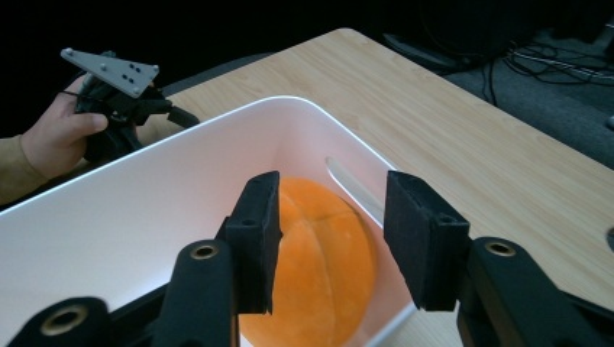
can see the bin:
yes
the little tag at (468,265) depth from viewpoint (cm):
not in frame
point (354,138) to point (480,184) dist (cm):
23
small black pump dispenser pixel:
can't see any small black pump dispenser
